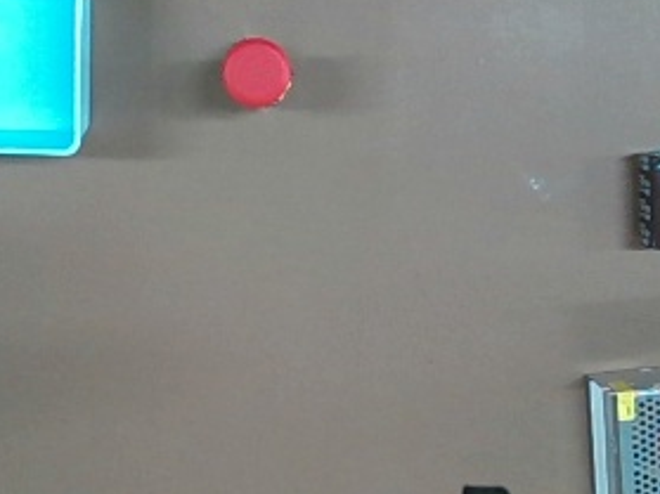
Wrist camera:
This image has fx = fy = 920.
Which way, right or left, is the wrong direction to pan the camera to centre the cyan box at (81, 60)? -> right
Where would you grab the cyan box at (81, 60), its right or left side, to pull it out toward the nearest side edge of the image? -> left
